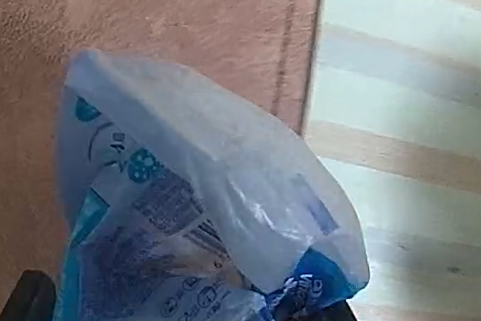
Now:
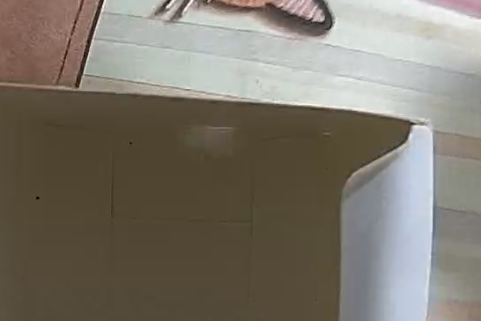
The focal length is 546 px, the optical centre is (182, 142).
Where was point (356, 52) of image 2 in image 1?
out of view
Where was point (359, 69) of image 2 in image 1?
out of view
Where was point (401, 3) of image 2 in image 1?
out of view
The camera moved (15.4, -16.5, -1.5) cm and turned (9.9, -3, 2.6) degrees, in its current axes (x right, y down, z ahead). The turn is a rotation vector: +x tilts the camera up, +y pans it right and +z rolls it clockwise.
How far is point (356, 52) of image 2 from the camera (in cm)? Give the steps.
In image 1: out of view, so can't triangulate
Depth ≈ 30.0 cm
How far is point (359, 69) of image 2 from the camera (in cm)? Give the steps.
In image 1: out of view, so can't triangulate
Depth ≈ 29.7 cm
